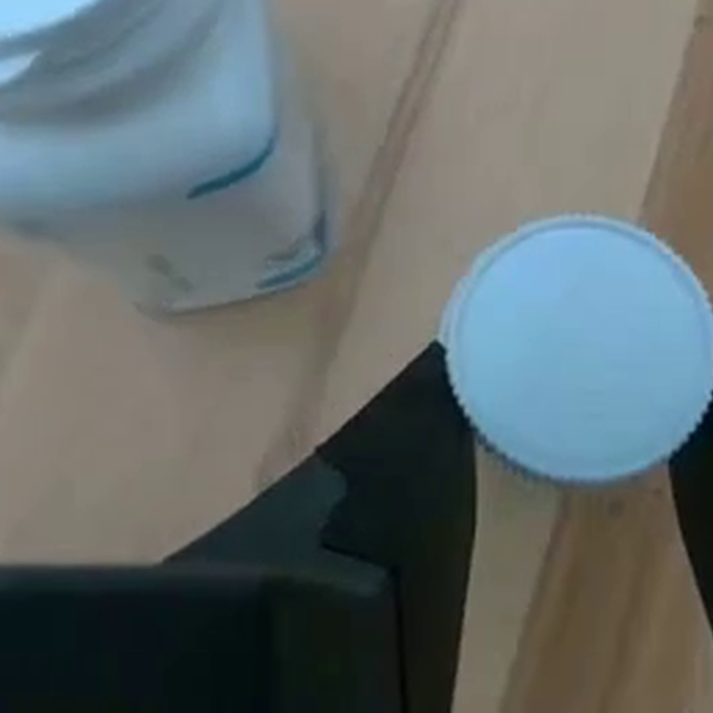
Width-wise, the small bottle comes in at 1.0 in.
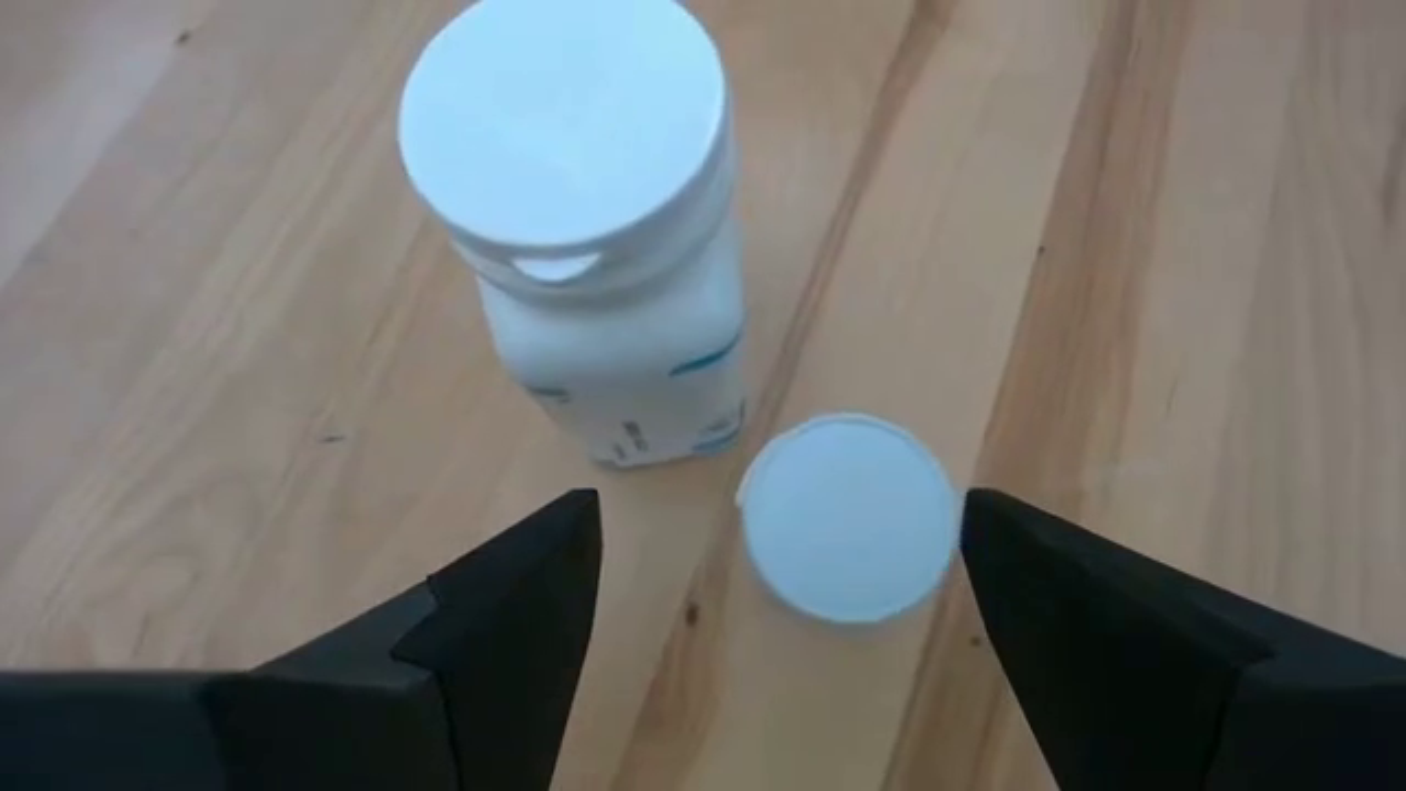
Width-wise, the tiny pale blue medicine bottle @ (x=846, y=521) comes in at 1.1 in.
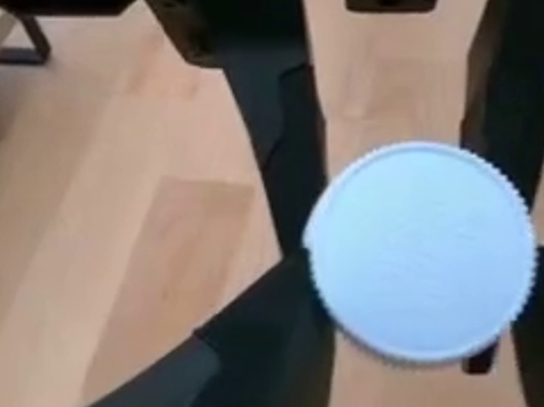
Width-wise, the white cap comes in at 1.0 in.
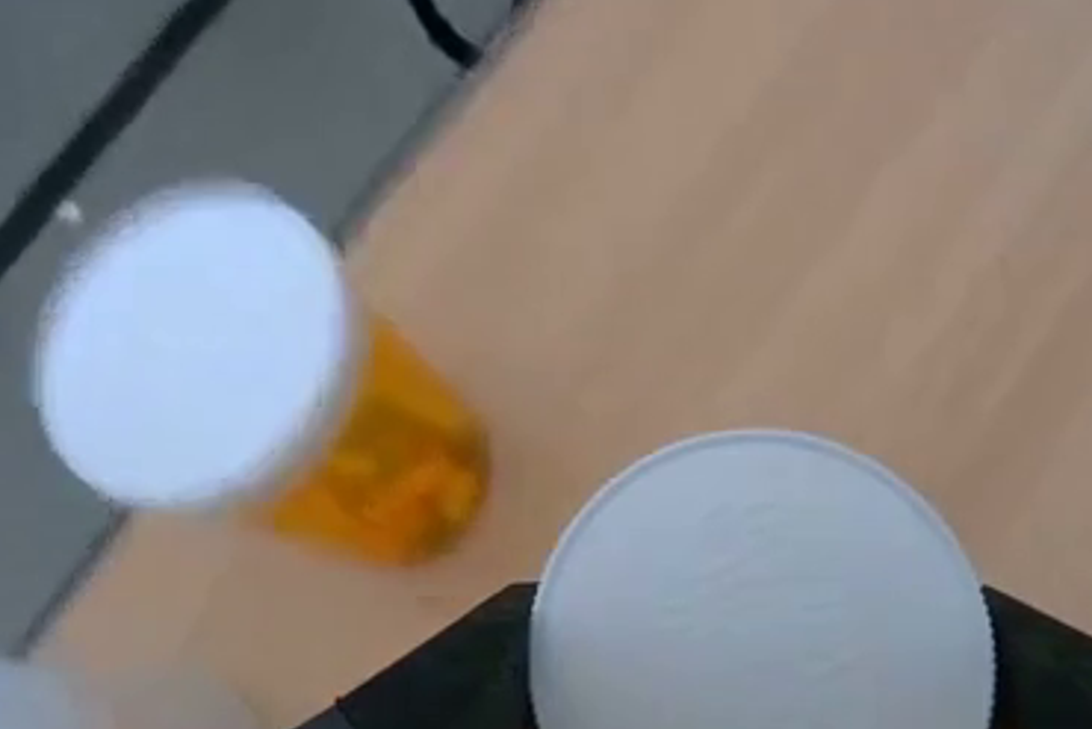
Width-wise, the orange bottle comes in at 1.4 in.
